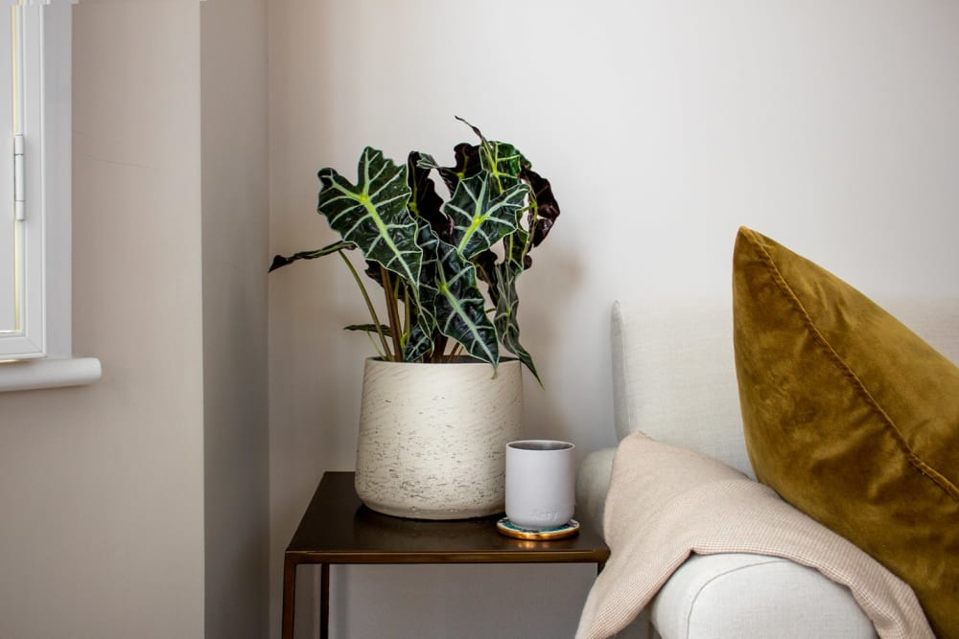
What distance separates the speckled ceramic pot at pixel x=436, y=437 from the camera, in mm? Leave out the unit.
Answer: 1611
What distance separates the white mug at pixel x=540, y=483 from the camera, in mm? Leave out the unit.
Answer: 1573
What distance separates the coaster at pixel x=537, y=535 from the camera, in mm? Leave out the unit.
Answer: 1570
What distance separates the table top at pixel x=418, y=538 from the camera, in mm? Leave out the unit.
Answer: 1560
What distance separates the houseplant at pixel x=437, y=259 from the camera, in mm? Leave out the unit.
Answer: 1606
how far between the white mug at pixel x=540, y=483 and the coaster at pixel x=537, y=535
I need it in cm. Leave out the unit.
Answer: 6.5
